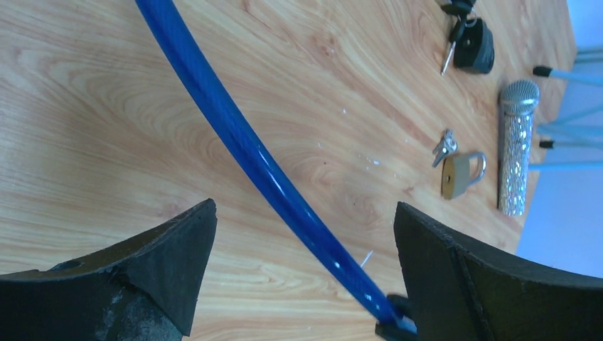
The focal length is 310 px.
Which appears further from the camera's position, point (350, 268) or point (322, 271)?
point (322, 271)

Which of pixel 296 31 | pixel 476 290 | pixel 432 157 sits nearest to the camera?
pixel 476 290

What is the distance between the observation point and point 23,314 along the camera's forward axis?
51 mm

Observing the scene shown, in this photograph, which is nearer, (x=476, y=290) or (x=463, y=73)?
(x=476, y=290)

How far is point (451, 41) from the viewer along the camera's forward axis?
353 millimetres

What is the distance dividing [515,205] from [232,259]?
519 millimetres

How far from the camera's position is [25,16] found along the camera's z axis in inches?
5.34

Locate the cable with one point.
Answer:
(242,141)

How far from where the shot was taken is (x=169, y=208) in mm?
190

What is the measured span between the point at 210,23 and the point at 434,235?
17.2 cm

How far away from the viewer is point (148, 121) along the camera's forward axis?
17.4 cm

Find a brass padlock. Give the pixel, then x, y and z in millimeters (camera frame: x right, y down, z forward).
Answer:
[457, 175], at (195, 3, 397)

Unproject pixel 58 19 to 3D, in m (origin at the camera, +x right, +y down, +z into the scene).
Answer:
(-0.117, -0.072, 0.143)

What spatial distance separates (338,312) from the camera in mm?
314

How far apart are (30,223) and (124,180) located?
45 mm

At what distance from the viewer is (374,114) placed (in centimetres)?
29.7

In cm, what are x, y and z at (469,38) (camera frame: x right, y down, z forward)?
(19.1, -15.9, 35.8)

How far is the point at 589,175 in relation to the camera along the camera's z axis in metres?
0.680

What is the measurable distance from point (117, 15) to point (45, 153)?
7.8cm
